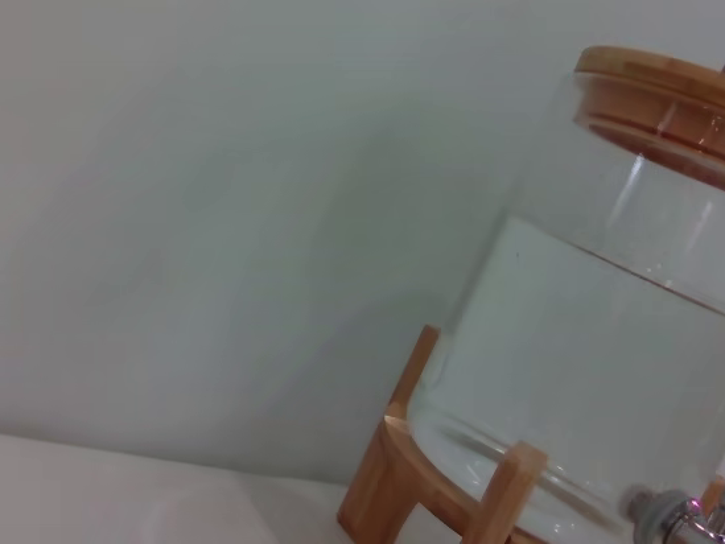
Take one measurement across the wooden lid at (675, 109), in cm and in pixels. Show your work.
Actual size ≈ 4.3 cm
Opposite edges: (656, 162), (692, 63)
Apparent size = √((692 − 656)² + (162 − 63)²) = 105 px
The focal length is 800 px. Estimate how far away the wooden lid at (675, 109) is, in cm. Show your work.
Depth = focal length × actual size / apparent size = 800 × 4.3 / 105 = 32.8 cm
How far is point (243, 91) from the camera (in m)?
0.454
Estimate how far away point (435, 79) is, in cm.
49.3
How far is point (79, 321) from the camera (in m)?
0.462
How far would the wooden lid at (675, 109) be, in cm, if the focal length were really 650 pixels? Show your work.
Depth = focal length × actual size / apparent size = 650 × 4.3 / 105 = 26.6 cm
